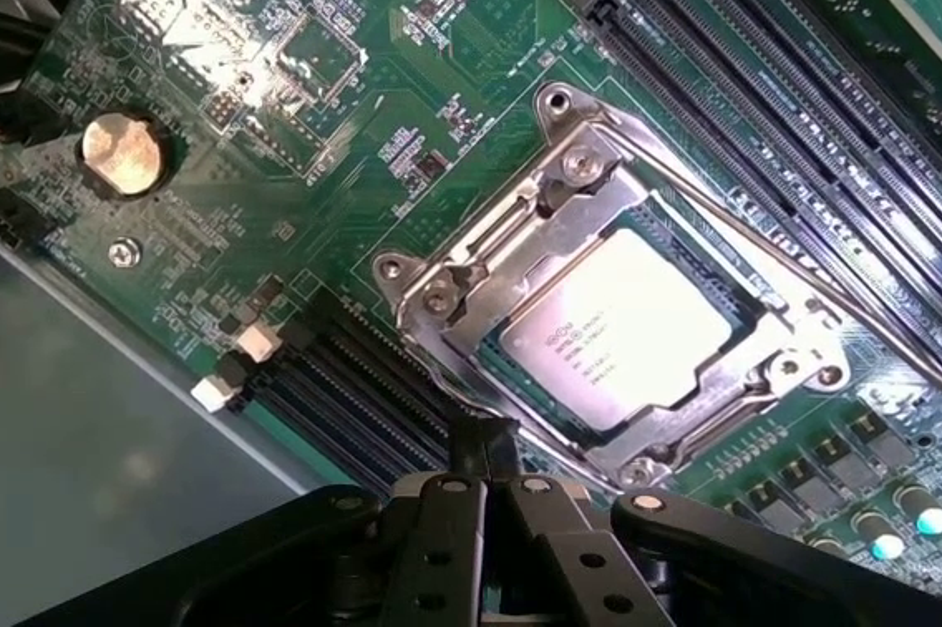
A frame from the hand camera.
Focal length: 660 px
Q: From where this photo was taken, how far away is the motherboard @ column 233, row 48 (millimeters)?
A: about 149 millimeters
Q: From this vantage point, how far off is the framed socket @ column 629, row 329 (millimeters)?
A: about 153 millimeters
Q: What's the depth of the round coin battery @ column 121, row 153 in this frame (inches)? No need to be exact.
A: about 6 inches
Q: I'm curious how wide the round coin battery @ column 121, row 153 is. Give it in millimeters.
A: about 20 millimeters
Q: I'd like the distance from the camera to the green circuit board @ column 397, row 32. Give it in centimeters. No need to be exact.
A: about 14 centimeters
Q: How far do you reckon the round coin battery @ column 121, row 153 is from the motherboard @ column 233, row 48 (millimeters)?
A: about 37 millimeters
